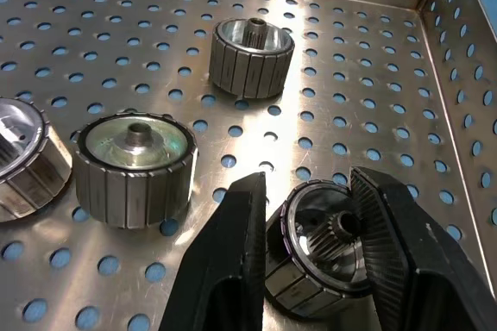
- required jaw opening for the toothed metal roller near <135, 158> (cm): 4
